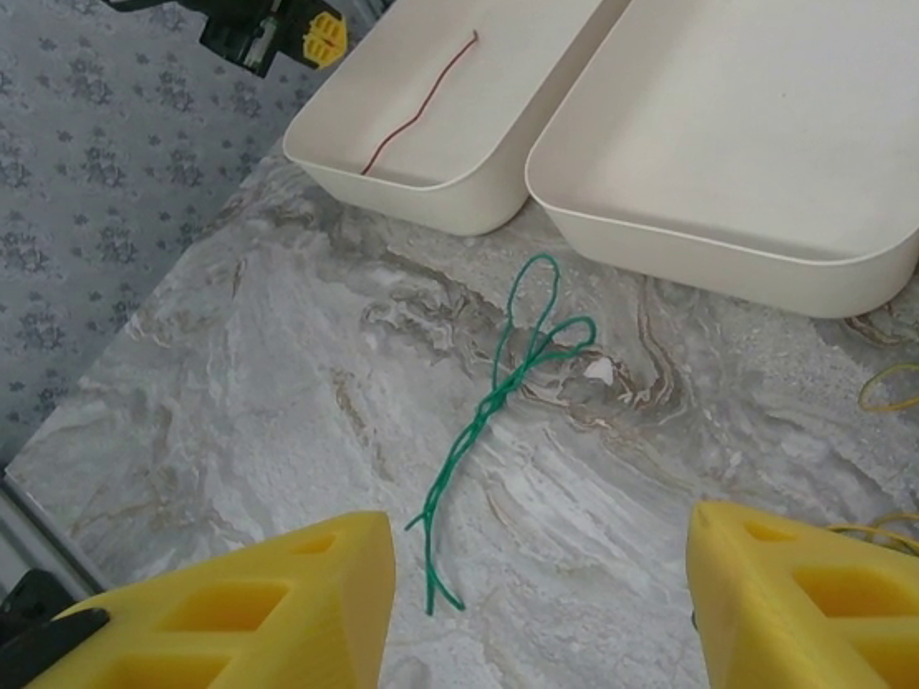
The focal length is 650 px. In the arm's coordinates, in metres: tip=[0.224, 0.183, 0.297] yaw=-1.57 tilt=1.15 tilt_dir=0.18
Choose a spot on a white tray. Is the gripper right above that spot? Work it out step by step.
White tray: at (749, 143)
Spot straight below the gripper: below the image
Gap right in the image: about 0.073 m
Gap up in the image: about 0.358 m
Image right, in the arm's axes = (cos(yaw), sin(yaw)) = (cos(-1.57), sin(-1.57)) = (0.001, -1.000)
Image up, in the arm's axes = (-sin(yaw), cos(yaw)) = (1.000, 0.001)
Move = gap right * image right + gap up * image up = 0.073 * (0.001, -1.000) + 0.358 * (1.000, 0.001) = (0.358, -0.073) m
Goal = tip + move = (0.224, 0.183) + (0.358, -0.073) = (0.582, 0.110) m
Length of the move = sqrt(0.358^2 + (-0.073)^2) = 0.365 m
Lined up (within 0.02 m)? 0.365 >= 0.02, so no
